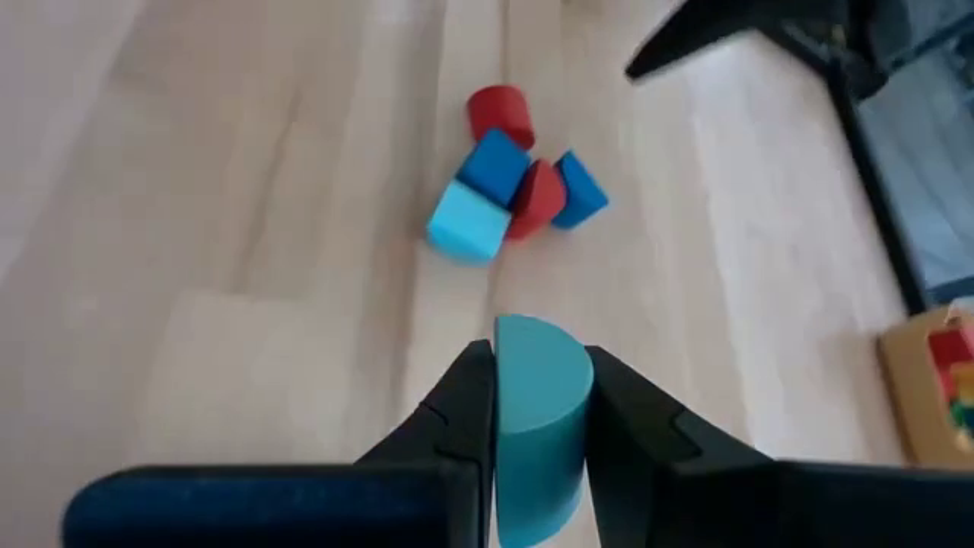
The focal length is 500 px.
the cyan half-round block near (545, 373) is the destination; in depth from the camera, the red block near (498, 104) goes closer
Along the camera's depth axis, the blue block near (495, 166) relative to the cyan half-round block near (545, 373) is farther.
Toward the red block near (498, 104), the cyan half-round block near (545, 373) must move in the image in this vertical direction: up.
In this shot, the vertical image direction of the blue block near (495, 166) with respect to the cyan half-round block near (545, 373) is up.
